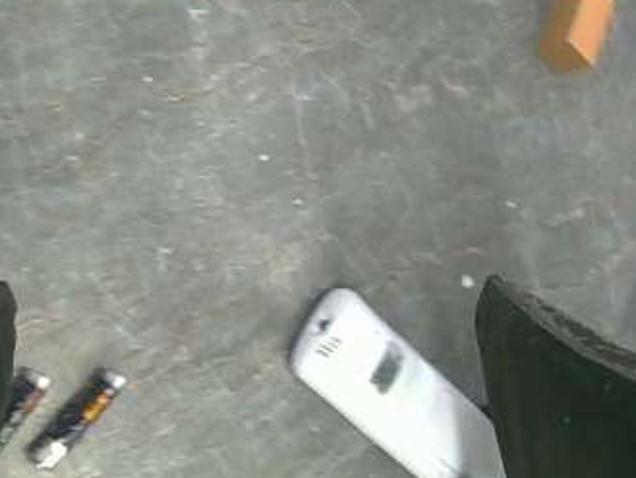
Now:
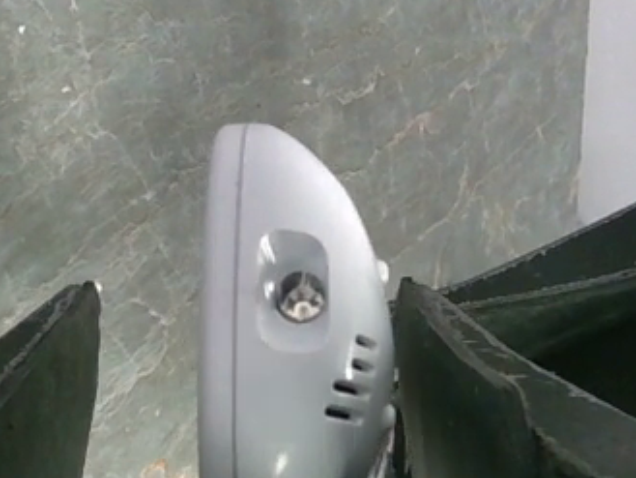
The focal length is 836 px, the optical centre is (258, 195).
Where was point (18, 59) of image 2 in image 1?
[261, 178]
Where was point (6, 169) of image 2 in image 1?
[254, 258]
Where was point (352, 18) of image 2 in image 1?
[552, 151]
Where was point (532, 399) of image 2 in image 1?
on the gripper
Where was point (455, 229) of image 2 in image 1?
out of view
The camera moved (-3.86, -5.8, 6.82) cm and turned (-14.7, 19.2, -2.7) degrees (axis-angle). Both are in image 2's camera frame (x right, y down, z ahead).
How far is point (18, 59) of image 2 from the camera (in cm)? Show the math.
In image 1: (261, 178)
Lens distortion: small
Without the rotation = (261, 178) rotated by (14.7, -19.2, 2.7) degrees = (-31, -59)
Shift in y = -59 − 59 = -118 px
Pixels from centre = -59 − 195 = -254 px
Depth = (focal length × move down − pixels from centre × move ahead) / shift = (836 × (-5.8) − (-254) × 6.82) / (-118) = (-4848.8 − (-1732.28)) / (-118) = -3116.52 / (-118) = 26.4 cm
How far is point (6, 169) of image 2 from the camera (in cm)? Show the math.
In image 1: (254, 258)
Lens distortion: small
Without the rotation = (254, 258) rotated by (14.7, -19.2, 2.7) degrees = (-39, 30)
Shift in y = 30 − 169 = -139 px
Pixels from centre = 30 − 195 = -165 px
Depth = (focal length × move down − pixels from centre × move ahead) / shift = (836 × (-5.8) − (-165) × 6.82) / (-139) = (-4848.8 − (-1125.3)) / (-139) = -3723.5 / (-139) = 26.8 cm
